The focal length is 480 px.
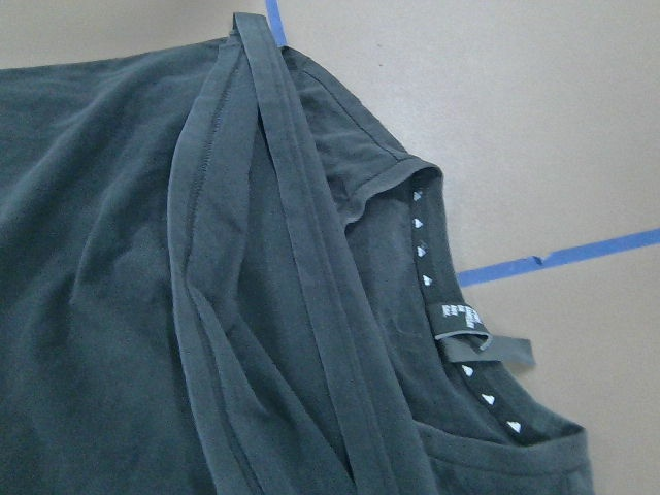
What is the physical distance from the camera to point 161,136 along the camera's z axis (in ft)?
0.996

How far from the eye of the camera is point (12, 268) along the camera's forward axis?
27.2 centimetres

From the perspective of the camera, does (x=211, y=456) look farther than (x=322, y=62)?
No

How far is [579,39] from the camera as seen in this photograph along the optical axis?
37.9 cm

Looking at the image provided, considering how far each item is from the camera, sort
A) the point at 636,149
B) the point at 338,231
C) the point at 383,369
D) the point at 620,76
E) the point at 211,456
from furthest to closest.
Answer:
1. the point at 620,76
2. the point at 636,149
3. the point at 338,231
4. the point at 383,369
5. the point at 211,456

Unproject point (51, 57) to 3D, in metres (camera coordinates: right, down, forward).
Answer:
(-0.202, -0.136, 0.342)

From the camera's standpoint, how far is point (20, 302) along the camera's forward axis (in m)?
0.268

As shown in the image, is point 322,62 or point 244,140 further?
point 322,62

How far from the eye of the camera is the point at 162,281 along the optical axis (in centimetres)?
27.1

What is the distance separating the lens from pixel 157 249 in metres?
0.279

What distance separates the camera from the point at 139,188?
290 mm

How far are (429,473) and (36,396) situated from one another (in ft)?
0.685

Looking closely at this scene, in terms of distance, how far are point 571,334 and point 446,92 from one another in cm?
18.8

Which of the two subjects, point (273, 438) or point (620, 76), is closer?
point (273, 438)

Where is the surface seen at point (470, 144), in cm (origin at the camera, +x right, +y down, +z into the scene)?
(9.7, -7.1, 33.3)

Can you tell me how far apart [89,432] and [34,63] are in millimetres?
259

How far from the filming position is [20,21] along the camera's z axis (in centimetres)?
35.4

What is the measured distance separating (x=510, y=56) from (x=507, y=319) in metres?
0.210

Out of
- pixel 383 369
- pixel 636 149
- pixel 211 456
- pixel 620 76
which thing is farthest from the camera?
pixel 620 76

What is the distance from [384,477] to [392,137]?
8.06 inches

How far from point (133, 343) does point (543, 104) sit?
1.056ft

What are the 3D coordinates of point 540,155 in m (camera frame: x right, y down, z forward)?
(0.147, -0.064, 0.334)

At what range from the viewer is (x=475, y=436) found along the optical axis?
0.252 metres
